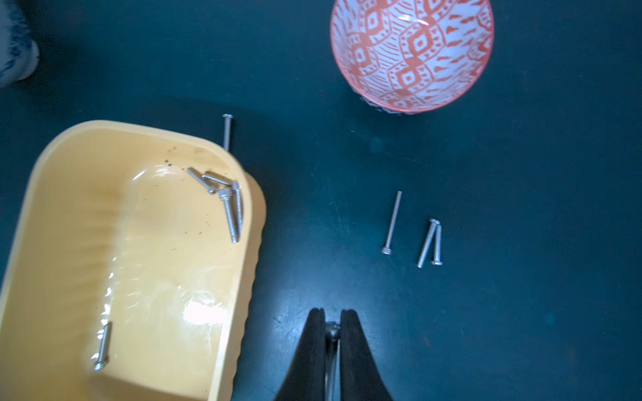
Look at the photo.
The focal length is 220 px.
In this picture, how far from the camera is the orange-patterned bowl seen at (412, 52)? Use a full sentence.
Seen from the camera, the orange-patterned bowl seen at (412, 52) lies at a depth of 20.9 cm.
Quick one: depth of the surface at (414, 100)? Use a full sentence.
The surface at (414, 100) appears at a camera distance of 19.9 cm.
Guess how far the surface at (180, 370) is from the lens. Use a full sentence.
The distance between the camera and the surface at (180, 370) comes out to 20.9 cm.
